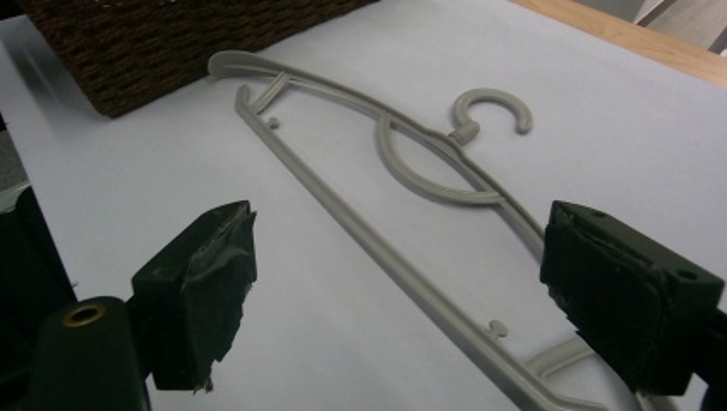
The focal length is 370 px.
Query: Is the spot at pixel [182, 310] nearer than 100 mm to the camera or not?
Result: Yep
Query: Could you work out the distance between the spot at pixel [230, 59] and the white table seen at [129, 187]? (in millimeters)
Result: 145 mm
Query: Distance of the white table seen at [129, 187] from the lens? (in millimeters)
Result: 278 mm
Query: Quick one: depth of the spot at pixel [131, 72]? (in millimeters)
Result: 308 mm
